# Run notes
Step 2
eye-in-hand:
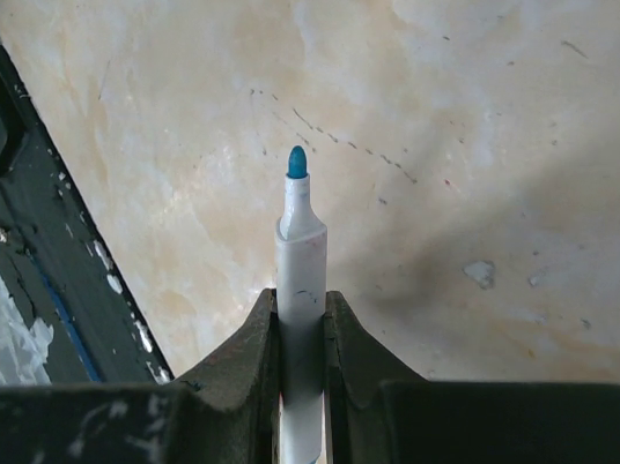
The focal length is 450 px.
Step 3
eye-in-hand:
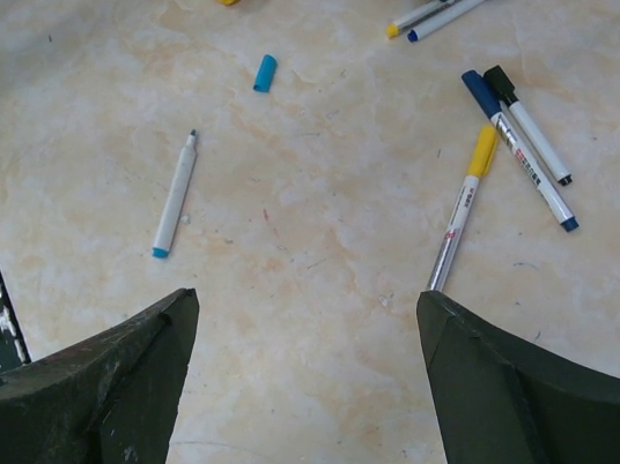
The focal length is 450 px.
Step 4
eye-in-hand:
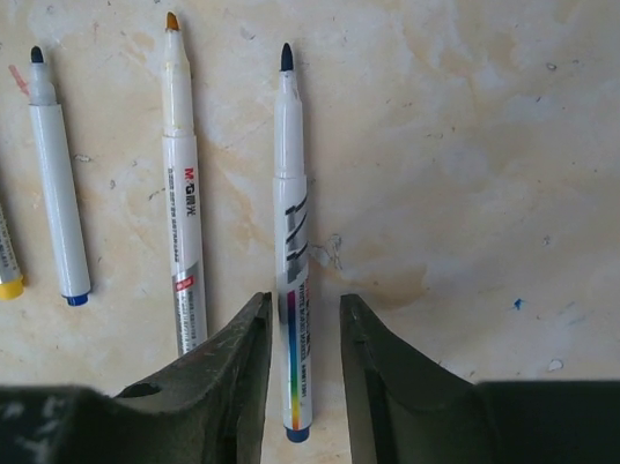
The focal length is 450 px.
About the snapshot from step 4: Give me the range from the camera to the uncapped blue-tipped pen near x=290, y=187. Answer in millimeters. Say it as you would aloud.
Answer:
one hundred thirty-four millimetres
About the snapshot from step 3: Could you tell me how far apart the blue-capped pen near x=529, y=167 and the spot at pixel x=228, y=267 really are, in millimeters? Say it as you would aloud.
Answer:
two hundred thirty-three millimetres
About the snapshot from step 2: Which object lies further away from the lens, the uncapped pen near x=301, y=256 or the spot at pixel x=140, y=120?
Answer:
the spot at pixel x=140, y=120
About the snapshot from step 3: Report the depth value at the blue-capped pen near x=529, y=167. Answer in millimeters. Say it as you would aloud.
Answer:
three hundred eighteen millimetres
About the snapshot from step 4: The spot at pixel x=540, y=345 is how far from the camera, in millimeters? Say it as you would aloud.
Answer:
one hundred forty-three millimetres
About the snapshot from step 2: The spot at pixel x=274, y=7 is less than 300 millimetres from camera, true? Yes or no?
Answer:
yes
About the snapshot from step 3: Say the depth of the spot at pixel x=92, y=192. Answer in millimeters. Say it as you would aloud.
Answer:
three hundred ninety-five millimetres
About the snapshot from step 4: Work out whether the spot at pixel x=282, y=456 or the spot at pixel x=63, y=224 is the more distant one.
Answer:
the spot at pixel x=282, y=456
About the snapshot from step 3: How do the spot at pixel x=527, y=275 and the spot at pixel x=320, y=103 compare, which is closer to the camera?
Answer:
the spot at pixel x=527, y=275
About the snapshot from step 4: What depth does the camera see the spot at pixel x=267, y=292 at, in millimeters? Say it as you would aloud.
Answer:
one hundred forty-two millimetres
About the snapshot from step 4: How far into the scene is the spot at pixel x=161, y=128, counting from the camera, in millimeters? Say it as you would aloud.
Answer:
one hundred forty-three millimetres
